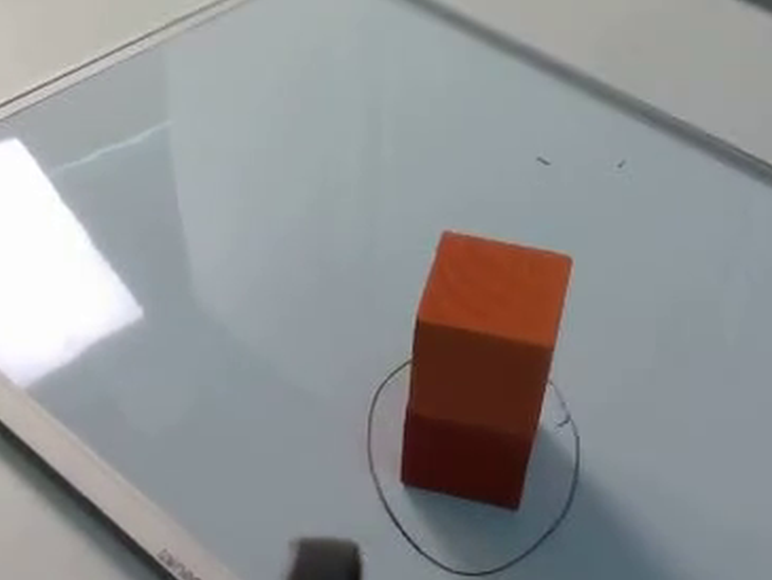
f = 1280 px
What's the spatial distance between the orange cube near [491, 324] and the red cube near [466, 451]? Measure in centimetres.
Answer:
Roughly 6.8 centimetres in a straight line.
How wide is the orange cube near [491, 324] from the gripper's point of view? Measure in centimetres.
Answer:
Around 4.8 centimetres, I'd say.
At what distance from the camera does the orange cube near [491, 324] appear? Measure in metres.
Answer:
I'd say 0.448 metres.
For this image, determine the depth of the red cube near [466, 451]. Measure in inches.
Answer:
About 19.5 inches.
